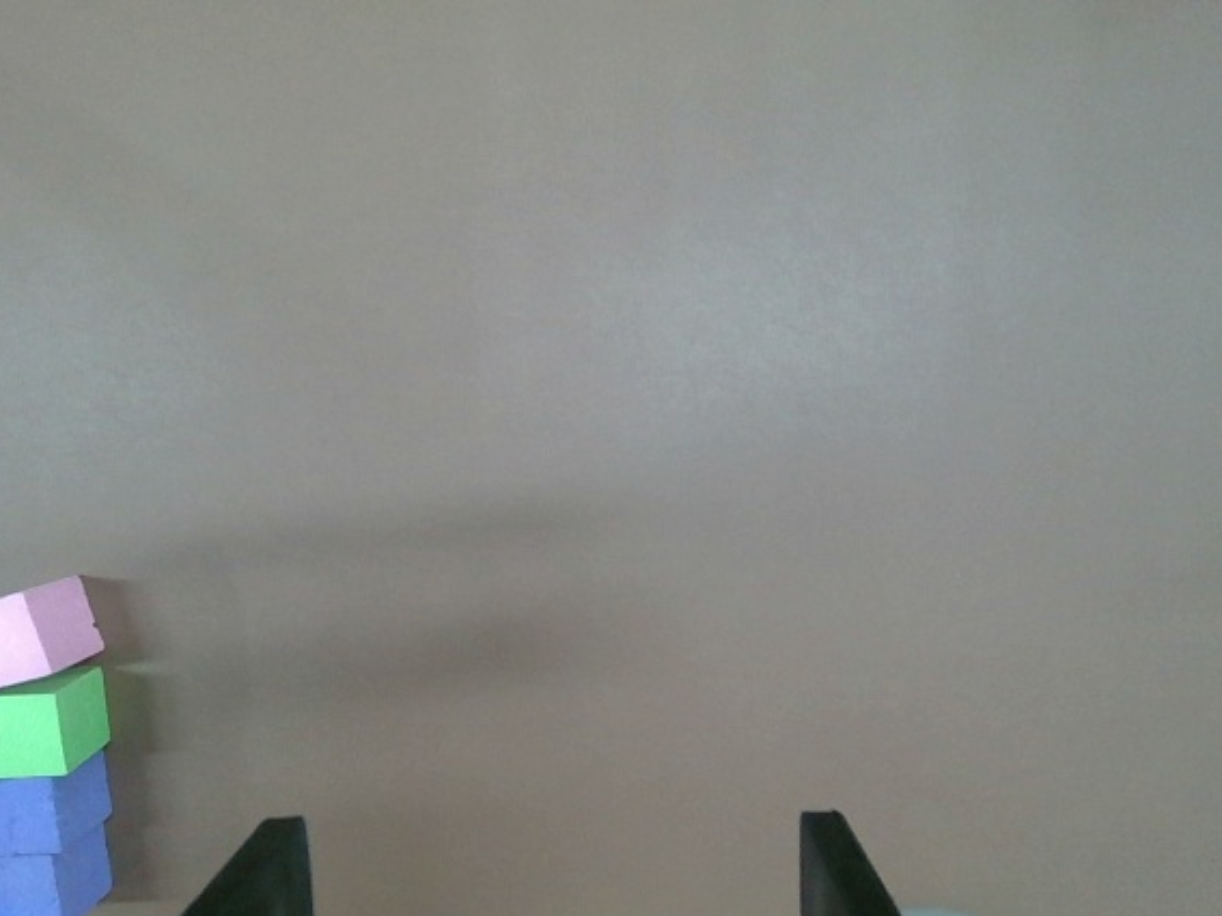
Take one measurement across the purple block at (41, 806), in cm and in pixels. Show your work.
True size ≈ 5.5 cm
Opposite edges: (35, 779), (52, 853)
Apparent size = sqrt((52 - 35)^2 + (853 - 779)^2) = 76 px
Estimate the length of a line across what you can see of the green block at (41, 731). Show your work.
True size ≈ 6.6 cm
Opposite edges: (34, 681), (48, 774)
Apparent size = sqrt((48 - 34)^2 + (774 - 681)^2) = 94 px
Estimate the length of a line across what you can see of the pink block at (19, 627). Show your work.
True size ≈ 5.7 cm
Opposite edges: (10, 596), (34, 677)
Apparent size = sqrt((34 - 10)^2 + (677 - 596)^2) = 84 px
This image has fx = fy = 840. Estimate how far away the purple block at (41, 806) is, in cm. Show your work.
Depth = focal length * true size / apparent size = 840 * 5.5 / 76 = 60.8 cm
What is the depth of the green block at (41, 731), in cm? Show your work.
Depth = focal length * true size / apparent size = 840 * 6.6 / 94 = 59.0 cm
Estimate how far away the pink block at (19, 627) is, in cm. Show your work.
Depth = focal length * true size / apparent size = 840 * 5.7 / 84 = 57.0 cm
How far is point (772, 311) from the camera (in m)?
0.587
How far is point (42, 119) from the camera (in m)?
0.575
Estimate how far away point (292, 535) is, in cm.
61.5
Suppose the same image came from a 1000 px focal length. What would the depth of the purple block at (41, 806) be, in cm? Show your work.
Depth = focal length * true size / apparent size = 1000 * 5.5 / 76 = 72.4 cm
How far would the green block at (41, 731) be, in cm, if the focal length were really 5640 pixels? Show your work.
Depth = focal length * true size / apparent size = 5640 * 6.6 / 94 = 396.0 cm
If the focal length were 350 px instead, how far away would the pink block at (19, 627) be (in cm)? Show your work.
Depth = focal length * true size / apparent size = 350 * 5.7 / 84 = 23.8 cm
